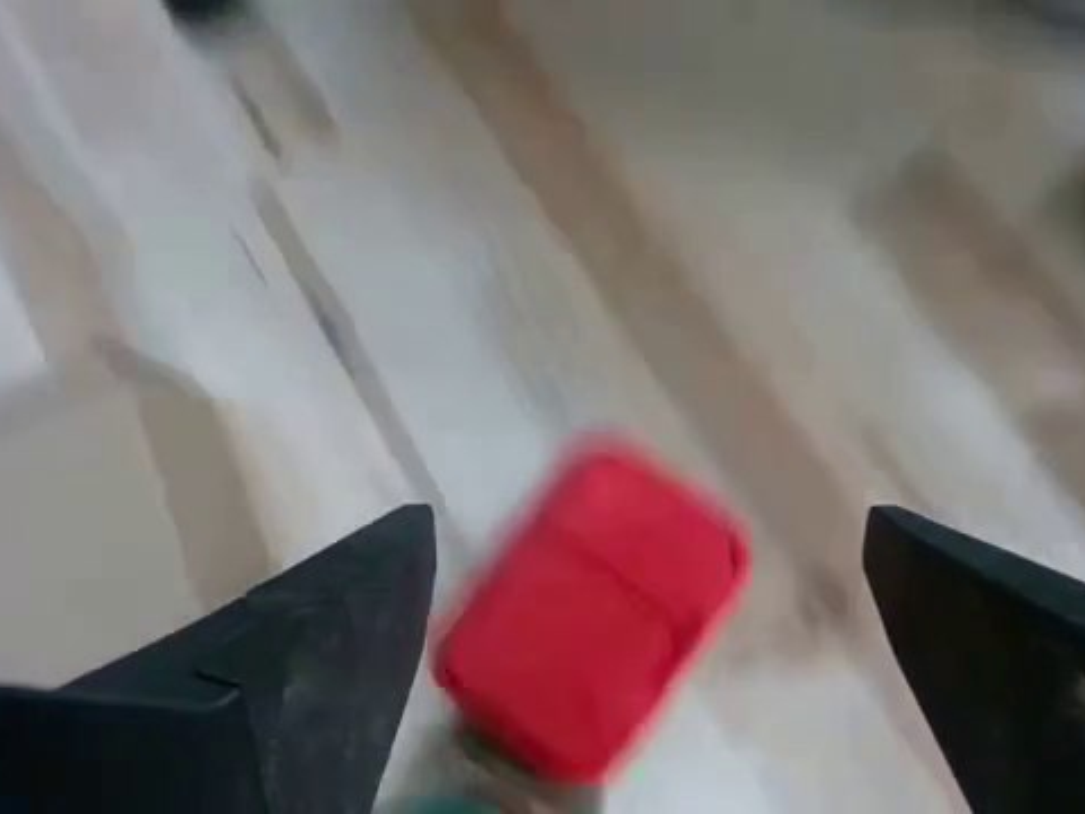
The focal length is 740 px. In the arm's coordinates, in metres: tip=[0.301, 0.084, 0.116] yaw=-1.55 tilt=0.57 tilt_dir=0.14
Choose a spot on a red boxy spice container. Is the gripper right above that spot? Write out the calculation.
Red boxy spice container: at (593, 609)
Where the gripper would land: (654, 545)
Offset right in the picture: about -0.013 m
Offset up in the picture: about -0.013 m
Picture right, in the arm's axes = (cos(yaw), sin(yaw)) = (cos(-1.55), sin(-1.55)) = (0.021, -1.000)
Picture up, in the arm's axes = (-sin(yaw), cos(yaw)) = (1.000, 0.021)
Move = offset right * picture right + offset up * picture up = -0.013 * (0.021, -1.000) + (-0.013) * (1.000, 0.021) = (-0.013, 0.013) m
Goal = tip + move = (0.301, 0.084) + (-0.013, 0.013) = (0.288, 0.097) m
Length of the move = sqrt((-0.013)^2 + 0.013^2) = 0.018 m
Lined up (within 0.02 m)? 0.018 < 0.02, so yes
